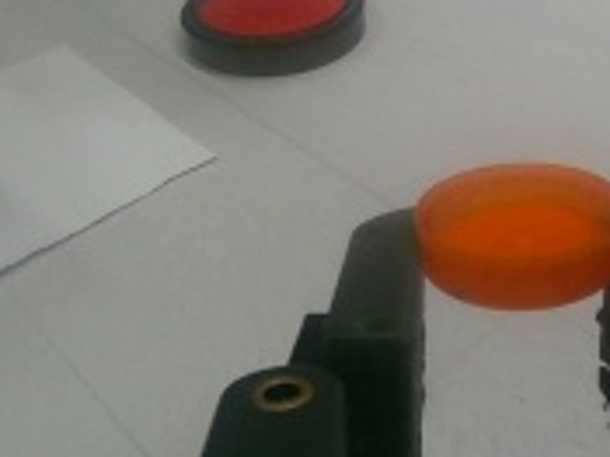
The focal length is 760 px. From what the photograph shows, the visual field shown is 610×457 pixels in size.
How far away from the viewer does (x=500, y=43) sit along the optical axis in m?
0.279

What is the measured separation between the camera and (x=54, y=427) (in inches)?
7.14

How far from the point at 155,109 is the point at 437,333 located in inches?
5.47

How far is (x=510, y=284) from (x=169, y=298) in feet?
0.425

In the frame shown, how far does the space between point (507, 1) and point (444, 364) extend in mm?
186

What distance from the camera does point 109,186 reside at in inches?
9.63

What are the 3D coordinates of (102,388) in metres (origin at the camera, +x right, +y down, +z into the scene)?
(-0.046, 0.037, 0.187)

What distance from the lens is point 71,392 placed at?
0.188 m

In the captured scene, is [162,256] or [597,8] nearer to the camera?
[162,256]

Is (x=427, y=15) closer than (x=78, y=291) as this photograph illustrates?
No

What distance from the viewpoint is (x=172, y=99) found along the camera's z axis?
0.910ft

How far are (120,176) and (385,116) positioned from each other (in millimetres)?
85

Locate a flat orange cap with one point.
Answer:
(521, 235)

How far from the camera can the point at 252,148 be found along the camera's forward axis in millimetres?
250

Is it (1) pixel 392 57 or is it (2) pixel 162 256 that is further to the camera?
(1) pixel 392 57

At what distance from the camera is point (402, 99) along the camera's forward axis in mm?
260

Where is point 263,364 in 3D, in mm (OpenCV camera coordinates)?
(-9, 32, 185)

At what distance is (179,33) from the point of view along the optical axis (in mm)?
313
